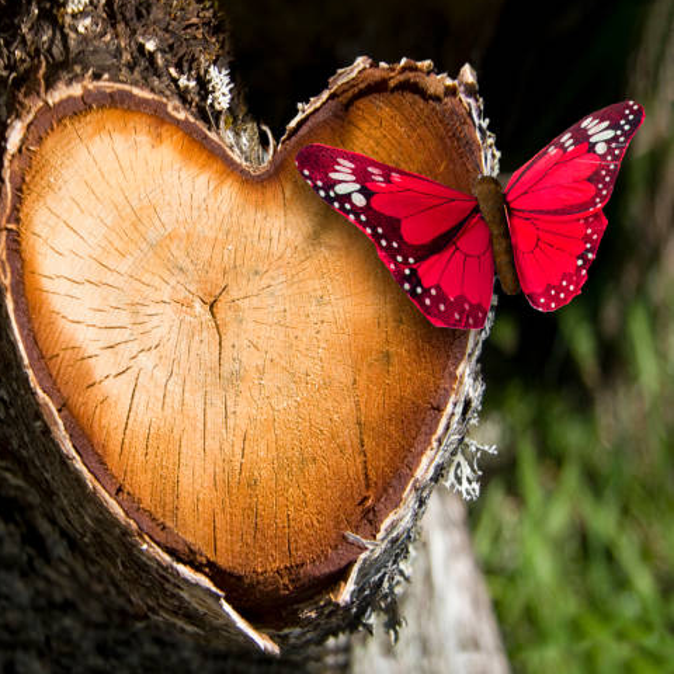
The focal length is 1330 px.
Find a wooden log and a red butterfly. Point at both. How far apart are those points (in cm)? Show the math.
Wooden log: pixel (238, 334), depth ~ 35.6 cm
Red butterfly: pixel (485, 219), depth ~ 36.4 cm
Gap across the image ~ 7.5 cm
Depth gap = 36.4 - 35.6 = 0.8 cm
Total distance = sqrt(gap across the image**2 + depth gap**2) = sqrt(7.5**2 + 0.8**2) = 7.5 cm
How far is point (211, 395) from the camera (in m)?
0.353
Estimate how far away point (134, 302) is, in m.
0.350
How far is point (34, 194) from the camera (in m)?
0.346
